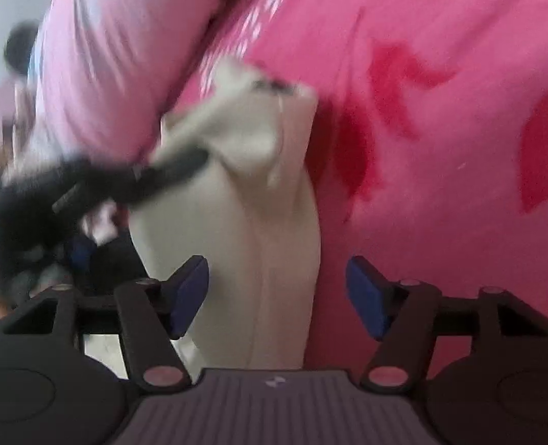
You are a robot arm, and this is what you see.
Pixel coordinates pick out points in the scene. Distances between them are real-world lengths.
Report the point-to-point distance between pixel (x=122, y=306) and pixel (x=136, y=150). ~524 mm
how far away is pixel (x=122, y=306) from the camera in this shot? Maybe 83 mm.
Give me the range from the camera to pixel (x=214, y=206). It's about 174 mm away.
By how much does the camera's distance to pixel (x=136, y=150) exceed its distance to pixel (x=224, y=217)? Approximately 385 mm.
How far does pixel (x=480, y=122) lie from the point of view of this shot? Its depth is about 132 mm.
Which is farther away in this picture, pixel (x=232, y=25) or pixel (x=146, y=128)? Probably pixel (x=146, y=128).
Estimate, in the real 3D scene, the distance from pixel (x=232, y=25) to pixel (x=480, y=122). Roughly 330 mm in a straight line.
